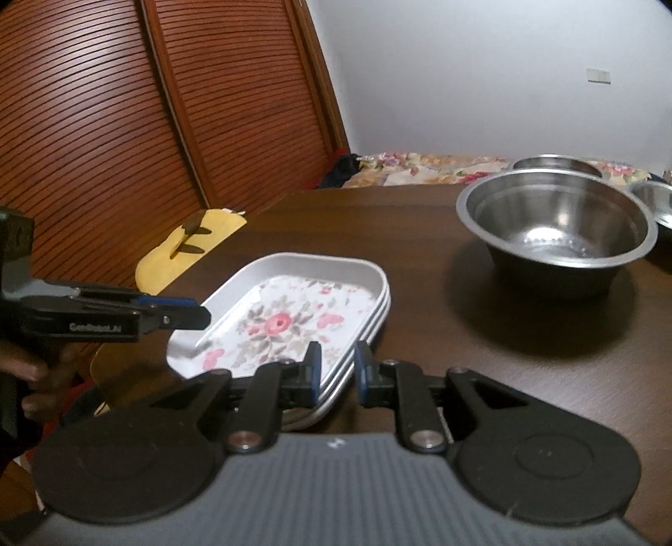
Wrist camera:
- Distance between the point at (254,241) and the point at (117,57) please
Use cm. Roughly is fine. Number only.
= 77
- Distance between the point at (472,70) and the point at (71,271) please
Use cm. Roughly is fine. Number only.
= 219
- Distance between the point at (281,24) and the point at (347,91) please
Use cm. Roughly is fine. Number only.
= 113
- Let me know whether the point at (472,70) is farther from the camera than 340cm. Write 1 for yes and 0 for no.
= 0
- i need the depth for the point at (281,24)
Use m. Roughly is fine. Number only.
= 0.98
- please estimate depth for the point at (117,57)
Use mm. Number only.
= 542
